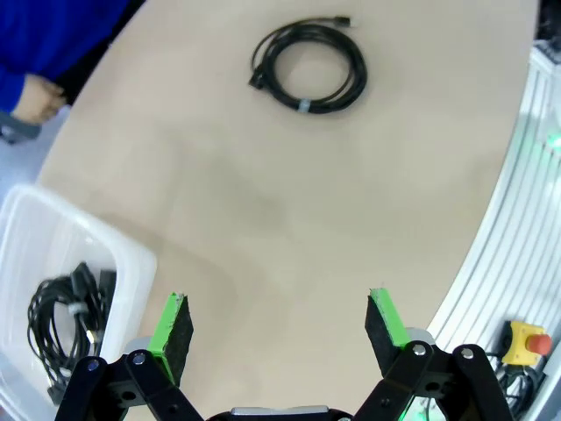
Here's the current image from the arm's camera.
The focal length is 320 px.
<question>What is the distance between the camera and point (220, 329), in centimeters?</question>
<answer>That's 37.1 centimeters.</answer>
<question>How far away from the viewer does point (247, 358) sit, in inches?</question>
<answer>Point (247, 358) sits about 14.4 inches away.</answer>
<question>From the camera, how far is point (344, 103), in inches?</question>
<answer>The depth is 14.3 inches.</answer>
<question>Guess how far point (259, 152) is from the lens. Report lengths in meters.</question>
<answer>I'd say 0.380 meters.</answer>
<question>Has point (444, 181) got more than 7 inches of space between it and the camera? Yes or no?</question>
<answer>yes</answer>
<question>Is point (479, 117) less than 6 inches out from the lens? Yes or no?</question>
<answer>no</answer>
